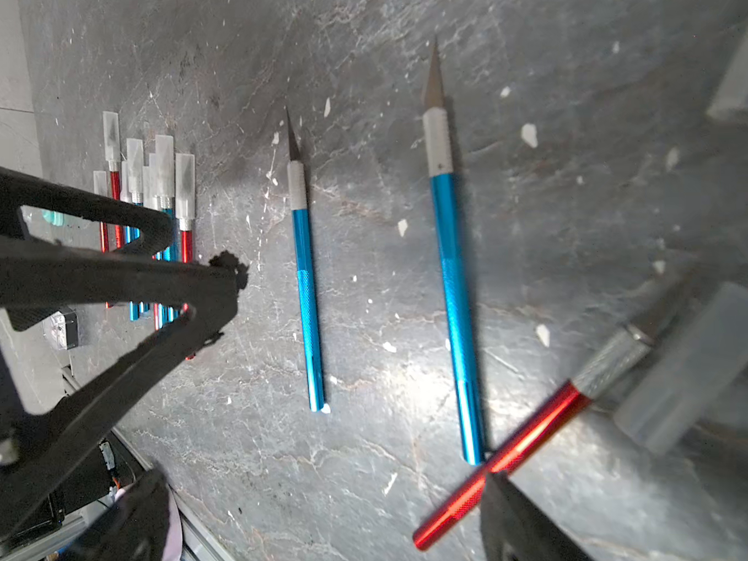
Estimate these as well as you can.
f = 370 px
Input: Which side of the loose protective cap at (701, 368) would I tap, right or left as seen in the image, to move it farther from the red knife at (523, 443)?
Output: left
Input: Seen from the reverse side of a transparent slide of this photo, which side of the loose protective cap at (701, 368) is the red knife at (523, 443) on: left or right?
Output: right
